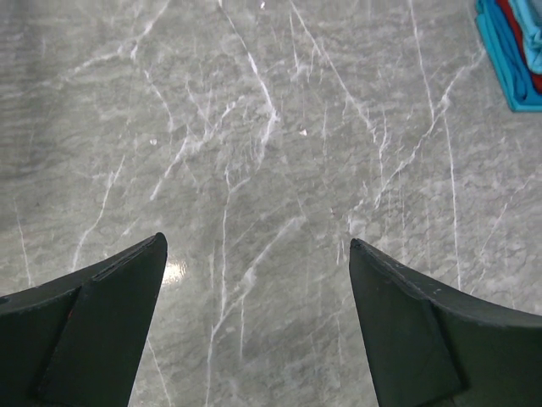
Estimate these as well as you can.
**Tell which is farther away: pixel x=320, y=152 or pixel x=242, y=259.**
Pixel x=320, y=152

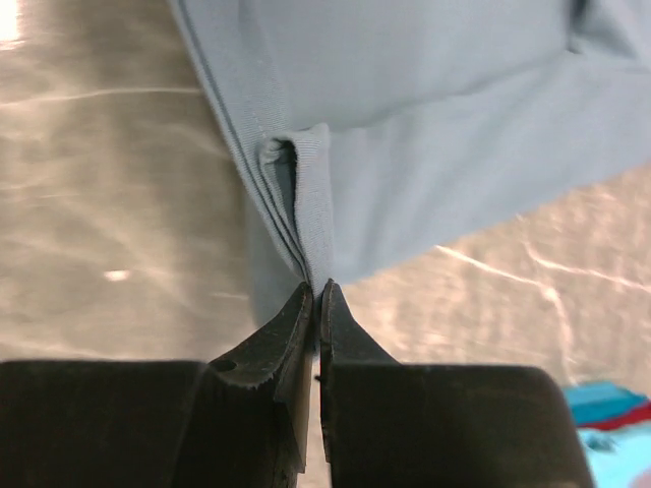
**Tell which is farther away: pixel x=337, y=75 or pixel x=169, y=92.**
Pixel x=337, y=75

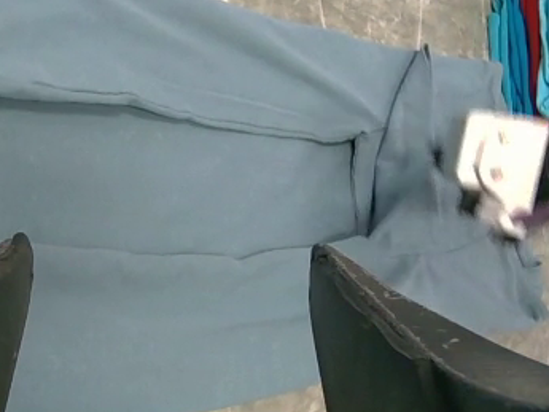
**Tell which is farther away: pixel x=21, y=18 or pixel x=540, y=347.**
Pixel x=540, y=347

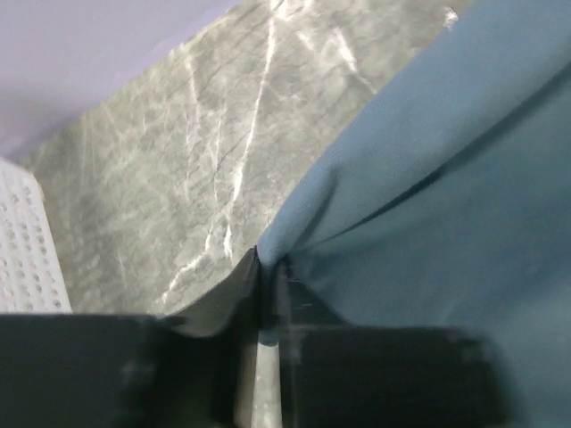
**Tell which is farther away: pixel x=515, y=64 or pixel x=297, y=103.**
Pixel x=297, y=103

